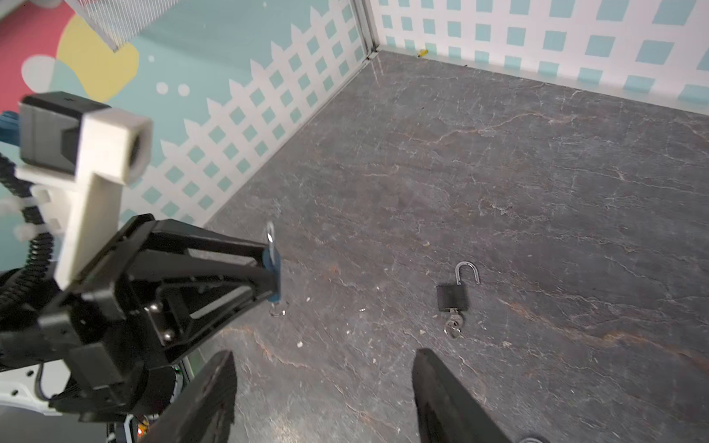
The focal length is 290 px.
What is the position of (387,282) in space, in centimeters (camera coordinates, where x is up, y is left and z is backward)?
(-7.9, -4.3, -42.1)

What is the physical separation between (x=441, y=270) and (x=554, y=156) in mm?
223

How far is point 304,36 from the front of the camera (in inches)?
25.21

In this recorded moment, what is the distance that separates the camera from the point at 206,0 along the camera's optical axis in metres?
0.48

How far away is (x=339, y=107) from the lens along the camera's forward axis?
0.65m

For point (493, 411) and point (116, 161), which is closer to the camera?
point (116, 161)

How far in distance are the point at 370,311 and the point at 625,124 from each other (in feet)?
1.38

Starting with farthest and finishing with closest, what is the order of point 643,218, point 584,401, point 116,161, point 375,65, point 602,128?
point 375,65 > point 602,128 > point 643,218 > point 584,401 > point 116,161

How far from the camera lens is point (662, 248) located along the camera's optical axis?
1.154 feet

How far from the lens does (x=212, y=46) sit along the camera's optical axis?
0.52 meters

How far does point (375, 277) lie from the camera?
1.412 feet

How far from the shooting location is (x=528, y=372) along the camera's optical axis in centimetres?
33.2

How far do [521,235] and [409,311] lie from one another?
16.8 cm

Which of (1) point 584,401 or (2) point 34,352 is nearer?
(2) point 34,352

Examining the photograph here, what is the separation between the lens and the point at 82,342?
12.9cm

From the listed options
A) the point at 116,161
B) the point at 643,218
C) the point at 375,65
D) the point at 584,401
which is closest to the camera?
the point at 116,161

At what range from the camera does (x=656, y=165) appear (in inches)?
15.52

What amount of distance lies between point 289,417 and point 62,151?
366mm

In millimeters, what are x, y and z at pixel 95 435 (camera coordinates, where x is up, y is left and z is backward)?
(-312, 404, -431)

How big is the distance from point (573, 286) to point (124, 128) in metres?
0.43

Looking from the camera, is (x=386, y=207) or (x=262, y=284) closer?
(x=262, y=284)

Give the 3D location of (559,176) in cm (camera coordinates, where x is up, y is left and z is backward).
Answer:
(5.8, -27.3, -42.3)

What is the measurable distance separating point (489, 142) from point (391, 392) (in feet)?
1.21
